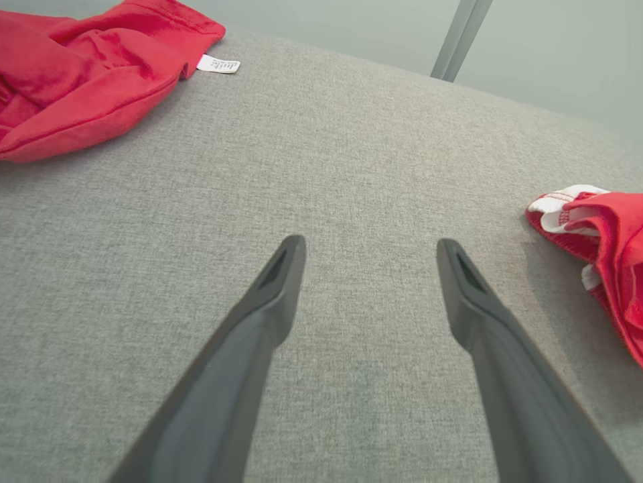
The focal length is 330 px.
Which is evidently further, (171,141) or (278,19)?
(278,19)

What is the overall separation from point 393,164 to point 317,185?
64 mm

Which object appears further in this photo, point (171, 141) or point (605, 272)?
point (171, 141)

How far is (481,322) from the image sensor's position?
2.80 inches

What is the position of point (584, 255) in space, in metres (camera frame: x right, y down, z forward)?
(0.170, 0.009, 0.192)

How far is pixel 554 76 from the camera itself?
26.02 inches

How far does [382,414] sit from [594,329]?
14.8cm

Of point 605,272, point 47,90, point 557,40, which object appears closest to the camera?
point 605,272

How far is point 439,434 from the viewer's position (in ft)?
0.458

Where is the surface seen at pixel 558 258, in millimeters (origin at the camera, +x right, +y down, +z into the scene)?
(163, 12, 207)

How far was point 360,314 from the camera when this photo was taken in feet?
0.529

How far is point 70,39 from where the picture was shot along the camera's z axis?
253mm

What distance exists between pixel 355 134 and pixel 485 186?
10.7cm

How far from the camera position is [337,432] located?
13.5cm

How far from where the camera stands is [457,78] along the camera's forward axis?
68.1 cm

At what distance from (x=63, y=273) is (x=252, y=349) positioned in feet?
0.412

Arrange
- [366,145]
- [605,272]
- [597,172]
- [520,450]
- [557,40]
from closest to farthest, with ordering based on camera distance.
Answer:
[520,450] < [605,272] < [366,145] < [597,172] < [557,40]

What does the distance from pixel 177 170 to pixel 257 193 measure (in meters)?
0.047

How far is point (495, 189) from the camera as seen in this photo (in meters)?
0.237

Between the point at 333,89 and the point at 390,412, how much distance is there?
25.9 cm

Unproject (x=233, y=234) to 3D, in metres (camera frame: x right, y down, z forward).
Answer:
(-0.045, -0.004, 0.174)

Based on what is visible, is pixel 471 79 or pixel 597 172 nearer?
pixel 597 172

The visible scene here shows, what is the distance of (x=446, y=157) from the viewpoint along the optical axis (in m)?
0.251
